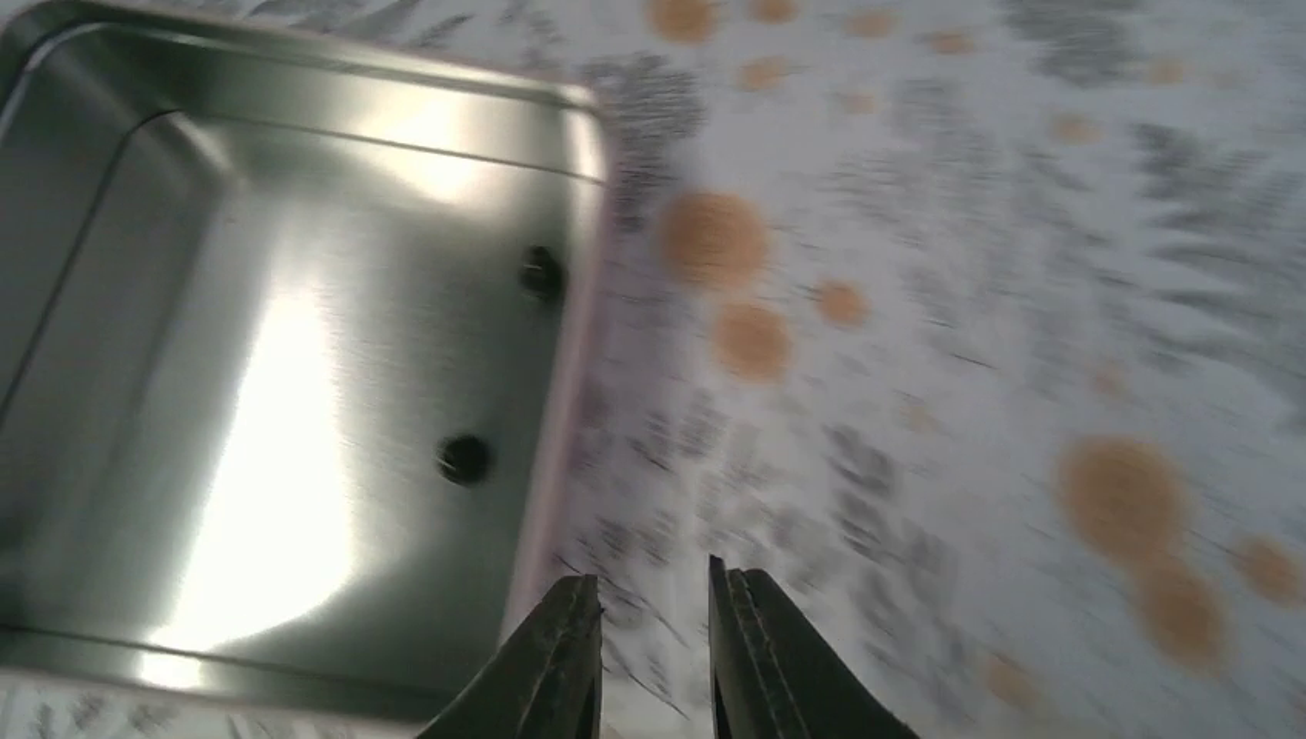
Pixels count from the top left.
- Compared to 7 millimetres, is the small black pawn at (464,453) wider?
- Yep
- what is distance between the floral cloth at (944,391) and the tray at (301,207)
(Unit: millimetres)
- About 243 millimetres
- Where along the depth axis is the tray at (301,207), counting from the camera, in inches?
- About 9.4 inches
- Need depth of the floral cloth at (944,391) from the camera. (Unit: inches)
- About 9.4 inches
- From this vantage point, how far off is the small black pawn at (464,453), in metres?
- About 0.212 metres
